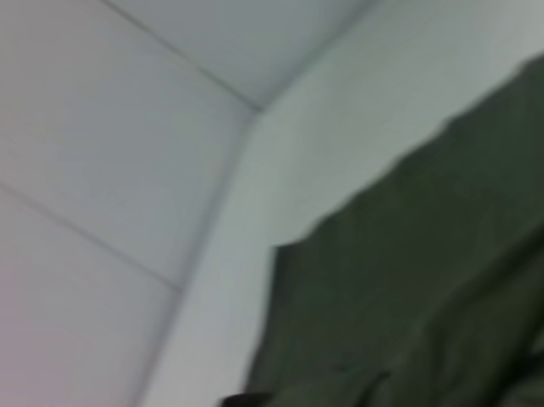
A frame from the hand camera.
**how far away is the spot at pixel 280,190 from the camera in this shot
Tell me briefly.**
That's 96.0 centimetres.

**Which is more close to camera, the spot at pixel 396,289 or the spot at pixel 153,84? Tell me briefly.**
The spot at pixel 396,289, it seems.

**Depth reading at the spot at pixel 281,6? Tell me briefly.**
It's 111.0 centimetres away.

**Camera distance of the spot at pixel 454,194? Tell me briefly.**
It's about 56.4 centimetres away.

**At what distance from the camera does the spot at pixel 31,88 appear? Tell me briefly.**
109.2 centimetres from the camera.

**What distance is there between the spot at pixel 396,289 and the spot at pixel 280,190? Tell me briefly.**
roughly 41.2 centimetres

